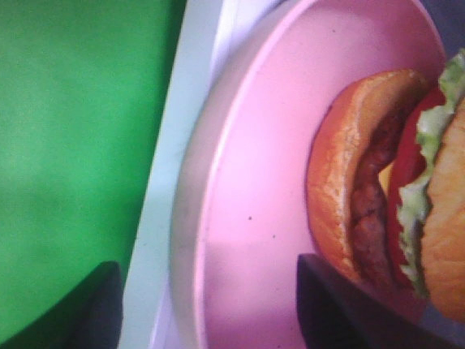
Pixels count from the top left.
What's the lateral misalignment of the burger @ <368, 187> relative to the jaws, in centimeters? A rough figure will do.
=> 7 centimeters to the right
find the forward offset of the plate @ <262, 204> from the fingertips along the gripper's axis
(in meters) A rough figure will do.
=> 0.07 meters
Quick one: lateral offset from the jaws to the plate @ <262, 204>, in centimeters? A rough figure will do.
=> 3 centimeters to the right
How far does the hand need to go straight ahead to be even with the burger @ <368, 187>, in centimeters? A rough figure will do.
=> 7 centimeters
